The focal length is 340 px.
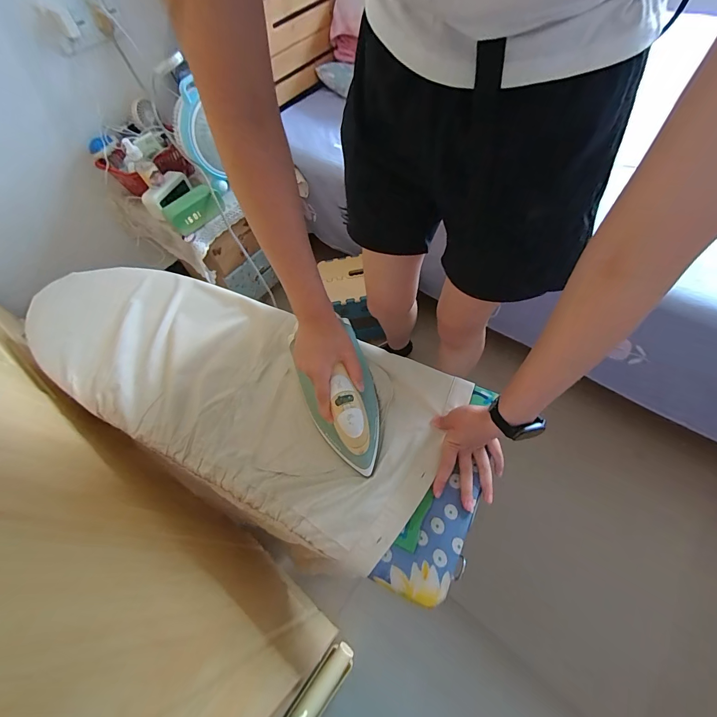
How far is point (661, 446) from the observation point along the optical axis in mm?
1166

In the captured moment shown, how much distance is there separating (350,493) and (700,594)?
1.147 meters

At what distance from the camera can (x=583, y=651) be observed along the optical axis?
3.070 ft

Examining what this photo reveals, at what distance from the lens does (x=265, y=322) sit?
2.041 feet

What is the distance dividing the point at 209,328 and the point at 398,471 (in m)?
0.427

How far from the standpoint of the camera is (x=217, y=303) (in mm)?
660

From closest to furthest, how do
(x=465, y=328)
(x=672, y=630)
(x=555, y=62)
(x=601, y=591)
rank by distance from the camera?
(x=555, y=62)
(x=465, y=328)
(x=672, y=630)
(x=601, y=591)

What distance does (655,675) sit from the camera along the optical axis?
82.2 centimetres

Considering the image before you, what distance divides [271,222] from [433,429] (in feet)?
1.136

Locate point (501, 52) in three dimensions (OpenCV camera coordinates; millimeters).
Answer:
(130, -276, 308)

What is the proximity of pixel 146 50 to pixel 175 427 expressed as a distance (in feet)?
3.428

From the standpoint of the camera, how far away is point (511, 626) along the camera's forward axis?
42.06 inches

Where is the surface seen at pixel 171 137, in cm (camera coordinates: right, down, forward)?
(-51.4, -60.8, 93.8)

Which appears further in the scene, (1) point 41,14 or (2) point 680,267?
(1) point 41,14

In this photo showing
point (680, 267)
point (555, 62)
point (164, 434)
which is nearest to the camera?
point (680, 267)

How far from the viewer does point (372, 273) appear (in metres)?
0.667

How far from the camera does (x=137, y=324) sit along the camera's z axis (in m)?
0.640

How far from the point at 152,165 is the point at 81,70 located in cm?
28.7

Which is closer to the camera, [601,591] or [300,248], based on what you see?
[300,248]

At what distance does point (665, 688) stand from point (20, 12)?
2150 millimetres

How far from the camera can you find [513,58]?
11.94 inches

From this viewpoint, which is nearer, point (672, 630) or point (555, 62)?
point (555, 62)

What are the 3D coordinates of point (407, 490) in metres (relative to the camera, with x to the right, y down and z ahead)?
(0.065, 0.175, 0.452)
